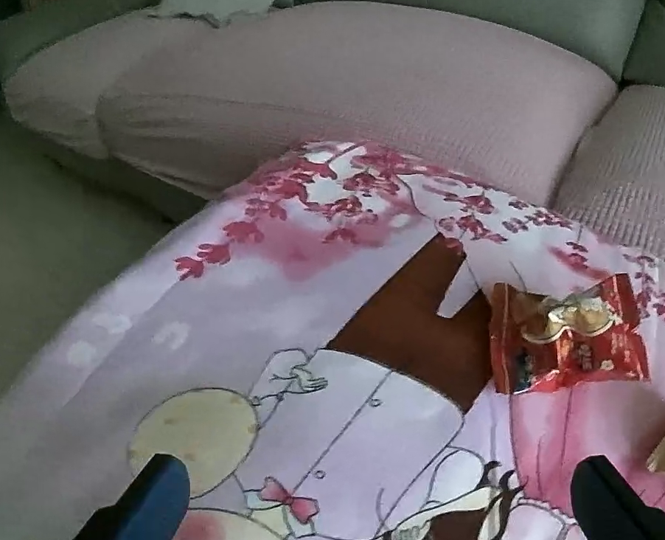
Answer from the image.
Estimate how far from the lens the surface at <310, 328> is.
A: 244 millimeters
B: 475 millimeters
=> A
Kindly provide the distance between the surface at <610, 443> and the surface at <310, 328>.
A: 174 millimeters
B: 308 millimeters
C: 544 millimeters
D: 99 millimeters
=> A
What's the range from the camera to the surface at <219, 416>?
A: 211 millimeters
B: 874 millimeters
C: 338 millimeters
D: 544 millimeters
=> A
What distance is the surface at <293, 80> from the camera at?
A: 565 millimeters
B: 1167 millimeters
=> A
